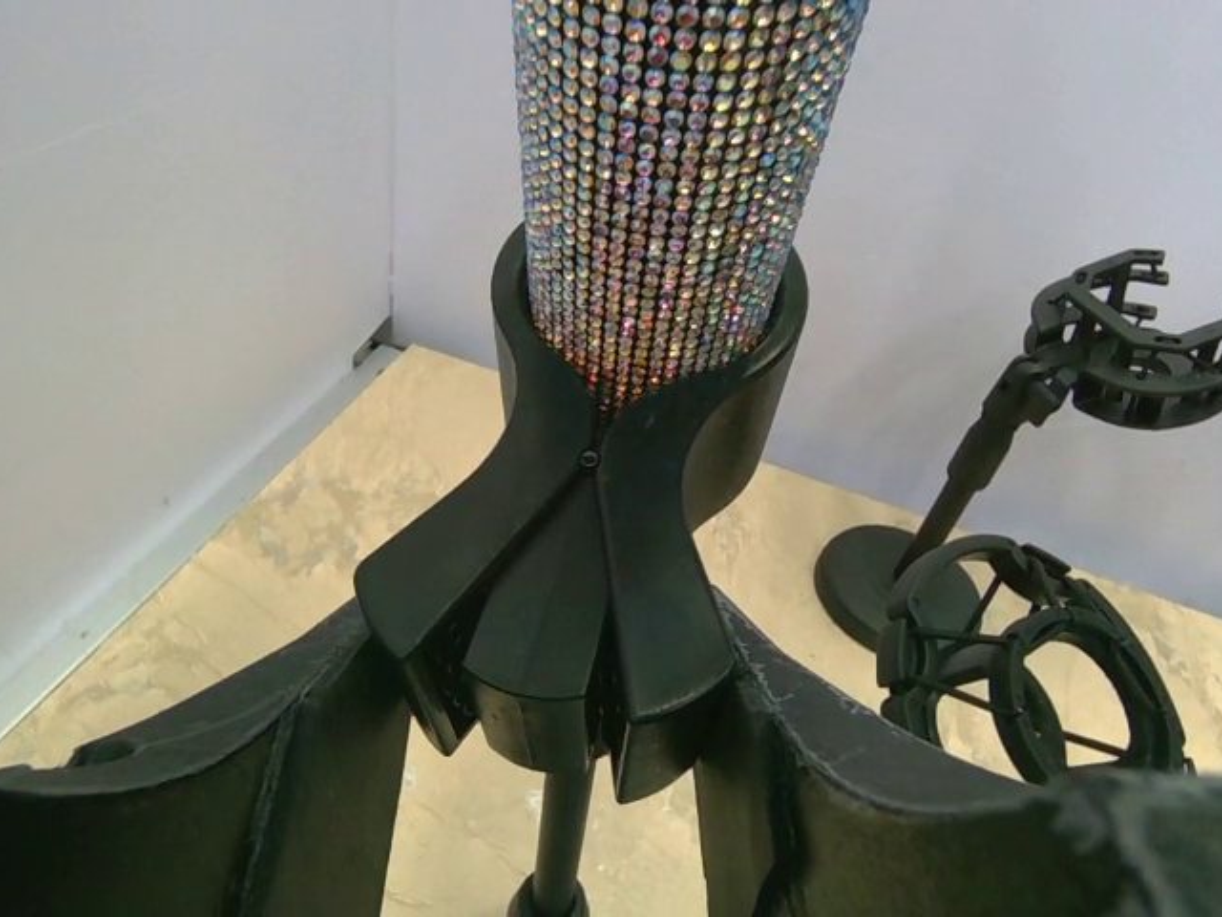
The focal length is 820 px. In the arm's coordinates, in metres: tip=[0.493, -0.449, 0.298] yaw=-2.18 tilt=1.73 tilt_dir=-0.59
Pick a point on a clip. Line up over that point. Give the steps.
Clip: pixel (598, 554)
Going straight down, the gripper lands at: (554, 600)
Error right in the picture ≈ 0.003 m
Error up in the picture ≈ -0.026 m, after correcting for the viewing angle (in raw pixels, the point is above the landing spot)
Picture right, in the arm's axes = (cos(yaw), sin(yaw)) = (cos(-2.18), sin(-2.18)) = (-0.572, -0.820)
Picture up, in the arm's axes = (-sin(yaw), cos(yaw)) = (0.820, -0.572)
Move = error right * picture right + error up * picture up = 0.003 * (-0.572, -0.820) + (-0.026) * (0.820, -0.572) = (-0.023, 0.012) m
Target = tip + move = (0.493, -0.449) + (-0.023, 0.012) = (0.470, -0.437) m
Distance to move = sqrt((-0.023)^2 + 0.012^2) = 0.026 m
Already lined up (within 0.02 m)? 0.026 >= 0.02, so no
